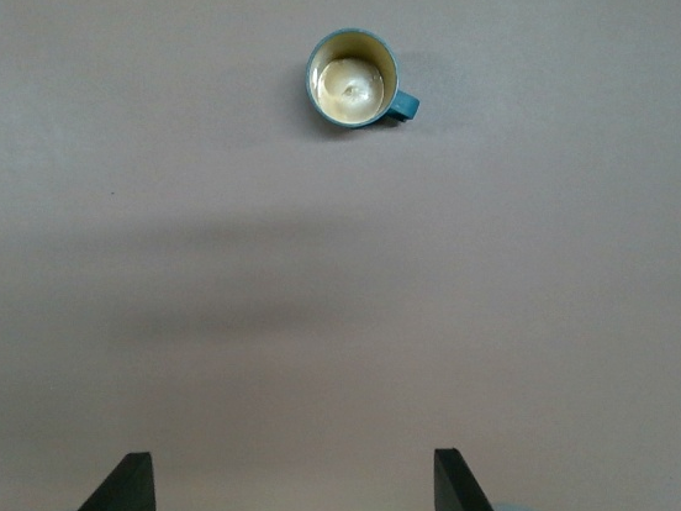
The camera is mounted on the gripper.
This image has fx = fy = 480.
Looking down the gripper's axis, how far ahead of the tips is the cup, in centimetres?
~37 cm

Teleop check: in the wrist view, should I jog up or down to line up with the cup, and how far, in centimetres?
24 cm up

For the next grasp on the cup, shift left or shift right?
right

